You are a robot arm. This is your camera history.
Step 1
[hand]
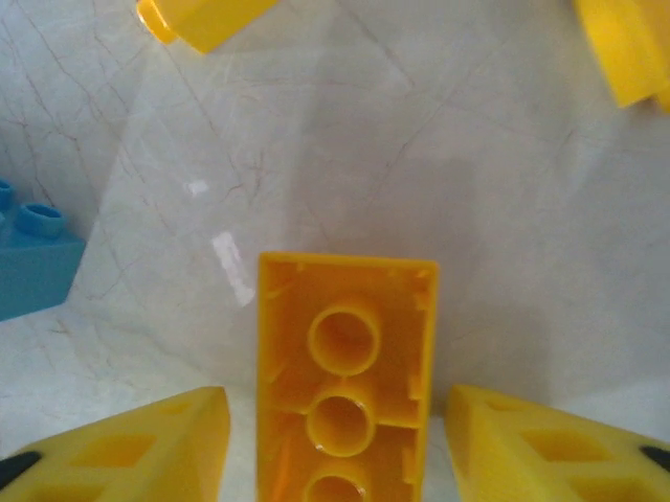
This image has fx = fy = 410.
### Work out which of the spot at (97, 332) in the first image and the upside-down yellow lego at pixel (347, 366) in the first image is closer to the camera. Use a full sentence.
The upside-down yellow lego at pixel (347, 366) in the first image is nearer the lens.

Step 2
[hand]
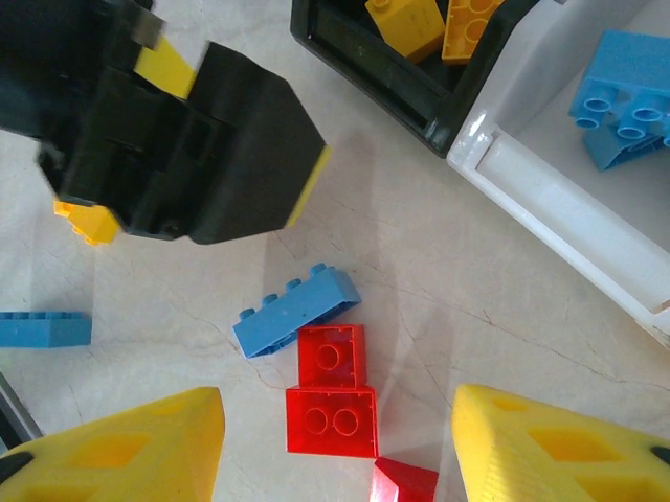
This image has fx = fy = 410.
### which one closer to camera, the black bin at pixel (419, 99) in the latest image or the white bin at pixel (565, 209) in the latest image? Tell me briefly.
The white bin is nearer.

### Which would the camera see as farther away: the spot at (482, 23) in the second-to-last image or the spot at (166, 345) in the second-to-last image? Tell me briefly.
The spot at (166, 345) in the second-to-last image is farther.

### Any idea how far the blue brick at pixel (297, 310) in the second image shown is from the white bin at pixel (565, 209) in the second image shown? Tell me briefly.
approx 5.1 inches

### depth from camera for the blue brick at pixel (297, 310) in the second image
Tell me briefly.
Depth: 8.2 inches.

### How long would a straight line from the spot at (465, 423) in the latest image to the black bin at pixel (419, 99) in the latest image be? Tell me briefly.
Best guess: 6.2 inches.

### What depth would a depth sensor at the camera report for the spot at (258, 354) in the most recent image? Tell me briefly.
Estimated at 8.7 inches.

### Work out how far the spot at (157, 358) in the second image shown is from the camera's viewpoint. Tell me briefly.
10.7 inches or so.

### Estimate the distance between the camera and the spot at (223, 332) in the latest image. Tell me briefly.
Maybe 10.2 inches.

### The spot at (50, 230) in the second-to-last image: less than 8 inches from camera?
yep

